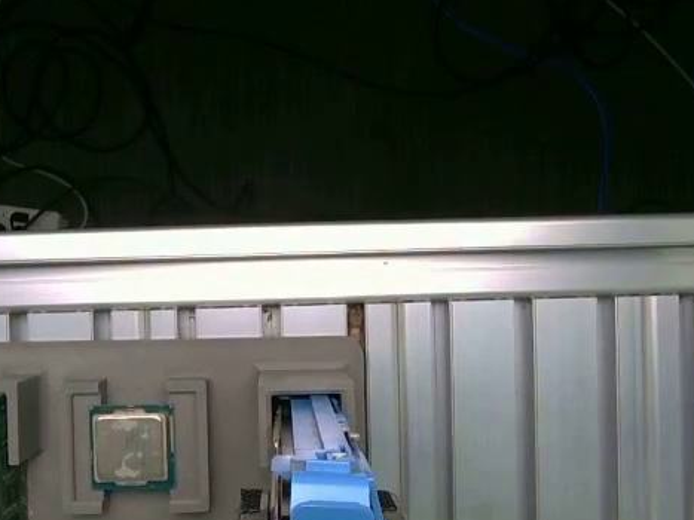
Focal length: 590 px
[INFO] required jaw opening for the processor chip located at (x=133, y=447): 4 centimeters.
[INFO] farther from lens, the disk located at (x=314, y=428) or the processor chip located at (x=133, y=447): The processor chip.
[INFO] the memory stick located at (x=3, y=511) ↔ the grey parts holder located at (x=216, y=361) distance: 11 centimeters.
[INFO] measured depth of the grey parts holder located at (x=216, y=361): 27 centimeters.
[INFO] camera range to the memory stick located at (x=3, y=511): 25 centimeters.
